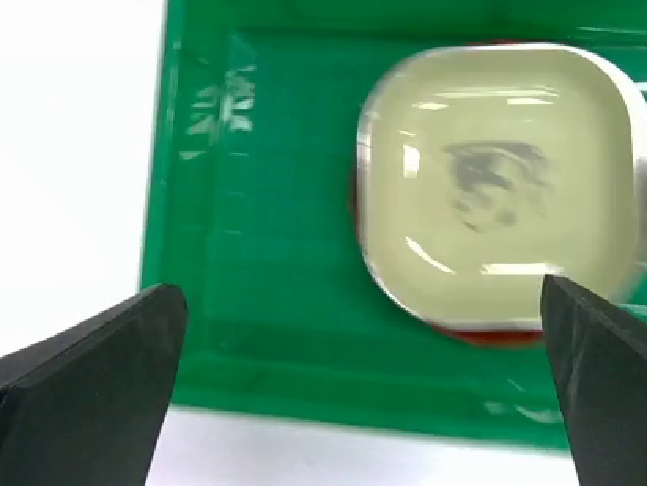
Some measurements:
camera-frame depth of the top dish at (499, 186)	33.2 cm
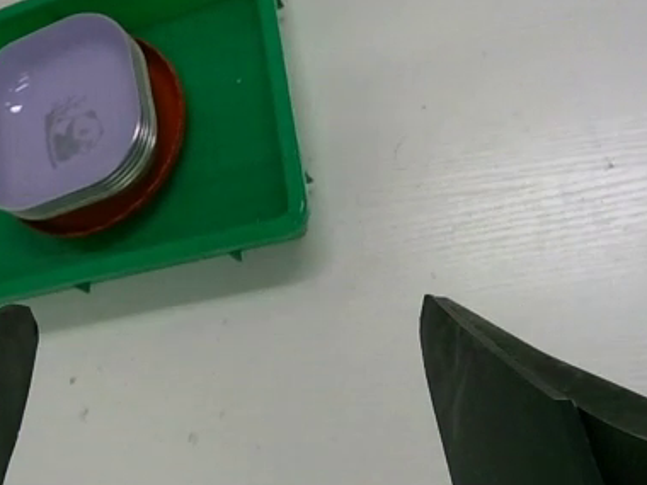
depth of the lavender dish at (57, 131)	50.6 cm
